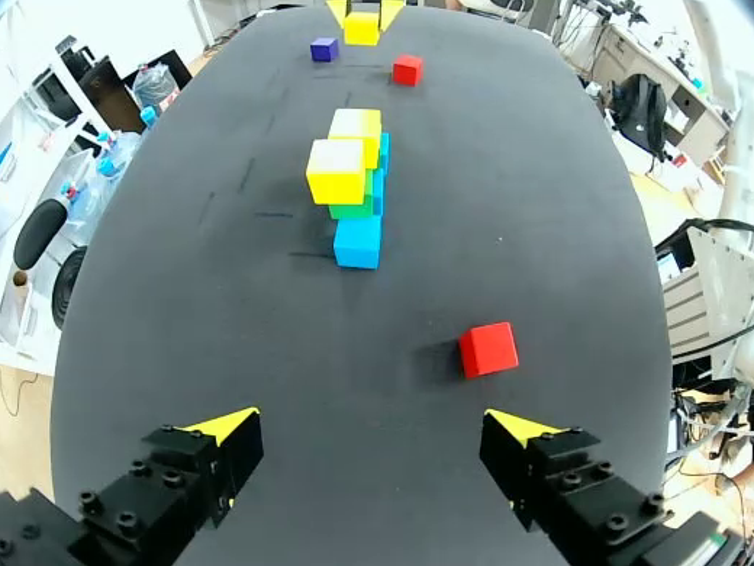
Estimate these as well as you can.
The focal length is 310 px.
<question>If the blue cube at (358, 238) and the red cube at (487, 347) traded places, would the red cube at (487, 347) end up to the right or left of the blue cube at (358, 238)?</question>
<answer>left</answer>
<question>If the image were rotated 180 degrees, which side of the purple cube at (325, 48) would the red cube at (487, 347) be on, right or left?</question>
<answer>left</answer>
